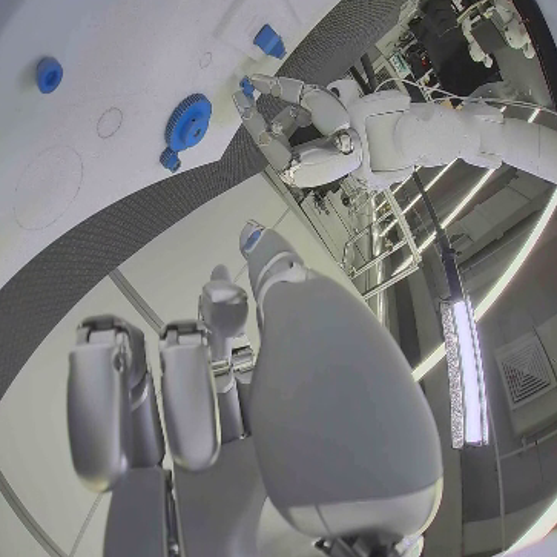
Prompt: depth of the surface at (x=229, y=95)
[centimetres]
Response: 23.4 centimetres

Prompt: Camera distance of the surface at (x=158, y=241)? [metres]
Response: 0.956 metres

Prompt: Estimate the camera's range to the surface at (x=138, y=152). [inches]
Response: 6.8 inches

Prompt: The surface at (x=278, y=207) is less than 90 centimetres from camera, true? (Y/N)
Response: N

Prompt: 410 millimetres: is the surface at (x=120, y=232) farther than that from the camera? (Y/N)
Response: N

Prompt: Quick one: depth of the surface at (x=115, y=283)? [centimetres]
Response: 81.7 centimetres

